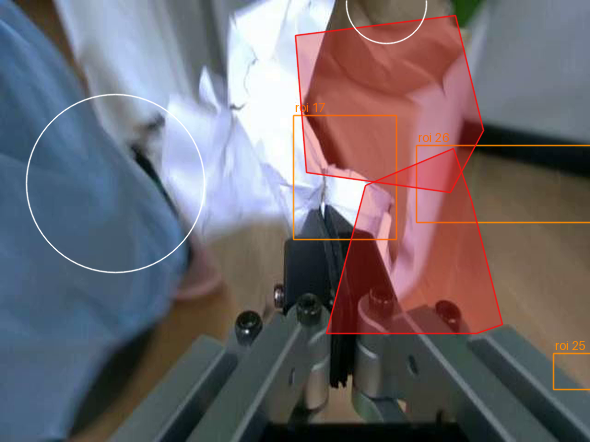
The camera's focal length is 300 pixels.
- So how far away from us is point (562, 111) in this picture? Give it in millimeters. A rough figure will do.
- ~629 mm
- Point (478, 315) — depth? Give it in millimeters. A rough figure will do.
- ~497 mm
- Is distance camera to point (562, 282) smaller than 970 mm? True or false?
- true
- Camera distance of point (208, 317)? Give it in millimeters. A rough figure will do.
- ~556 mm
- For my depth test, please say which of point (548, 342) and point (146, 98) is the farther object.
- point (146, 98)
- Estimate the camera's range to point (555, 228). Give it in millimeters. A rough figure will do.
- ~587 mm
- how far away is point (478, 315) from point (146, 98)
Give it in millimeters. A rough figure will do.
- ~672 mm
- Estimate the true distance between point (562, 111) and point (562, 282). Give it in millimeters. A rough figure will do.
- ~302 mm
